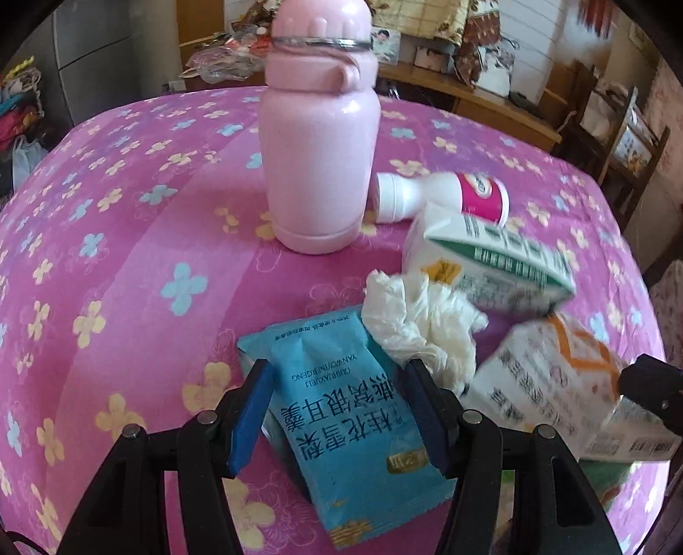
[request] If I'm looking through this camera, how far away is pixel (x=334, y=98)? Reply in plain English.
[reply] It's 10.4 cm away.
[request] If I'm looking through this camera, how far away is pixel (x=447, y=305)? Reply in plain English.
[reply] It's 13.1 cm away.
[request] If I'm looking through this camera, how far away is pixel (x=444, y=253)? Reply in plain English.
[reply] It's 13.9 cm away.
[request] If I'm looking through this camera, how far away is pixel (x=128, y=261)? Reply in plain English.
[reply] It's 17.3 cm away.
